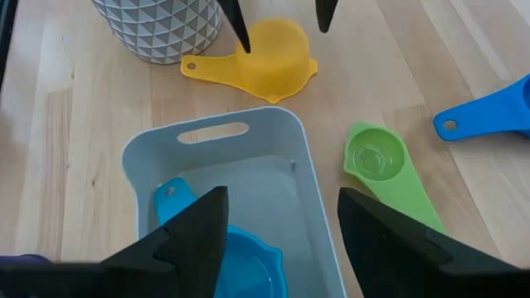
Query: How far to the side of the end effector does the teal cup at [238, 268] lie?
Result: Around 1.2 in left.
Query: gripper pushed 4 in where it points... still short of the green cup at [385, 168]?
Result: yes
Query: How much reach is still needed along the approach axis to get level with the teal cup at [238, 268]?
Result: Estimated 4.1 in.
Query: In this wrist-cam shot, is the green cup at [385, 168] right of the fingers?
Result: yes
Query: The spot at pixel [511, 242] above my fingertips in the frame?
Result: No.
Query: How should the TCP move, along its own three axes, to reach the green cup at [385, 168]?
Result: Go 4.0 in right, 2.3 in down and 6.0 in forward.
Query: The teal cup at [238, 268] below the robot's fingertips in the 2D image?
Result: Yes.
